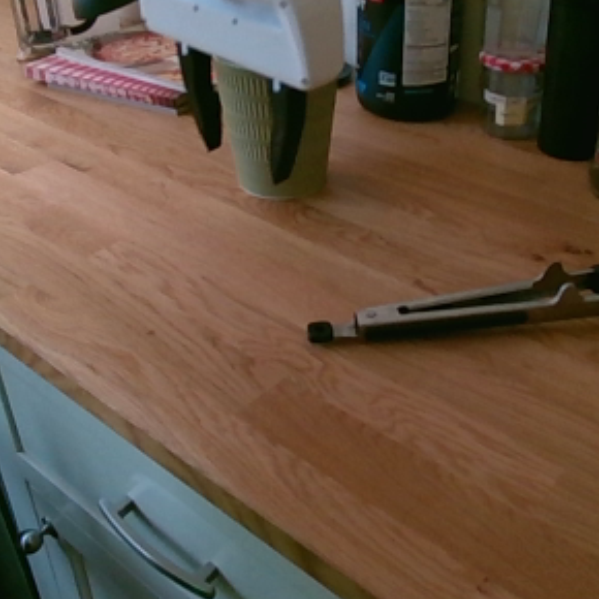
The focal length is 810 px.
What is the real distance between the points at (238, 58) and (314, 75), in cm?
7.6
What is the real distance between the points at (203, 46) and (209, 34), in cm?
1.5
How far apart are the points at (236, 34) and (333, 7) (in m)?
0.082
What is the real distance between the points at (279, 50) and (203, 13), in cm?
8.2
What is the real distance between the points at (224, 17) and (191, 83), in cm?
9.2
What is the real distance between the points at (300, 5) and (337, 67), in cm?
5.7
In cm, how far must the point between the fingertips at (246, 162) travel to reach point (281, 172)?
5.0
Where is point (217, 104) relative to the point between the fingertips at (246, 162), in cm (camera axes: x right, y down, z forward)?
-2.6, -5.0, 0.5
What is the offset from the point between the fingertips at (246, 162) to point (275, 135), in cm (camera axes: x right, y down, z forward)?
3.1, -1.5, -6.0
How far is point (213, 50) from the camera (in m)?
0.627
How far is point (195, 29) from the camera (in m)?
0.631
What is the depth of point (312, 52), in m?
0.561
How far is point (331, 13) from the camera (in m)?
0.565
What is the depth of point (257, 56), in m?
0.596
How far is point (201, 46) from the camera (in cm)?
63.5
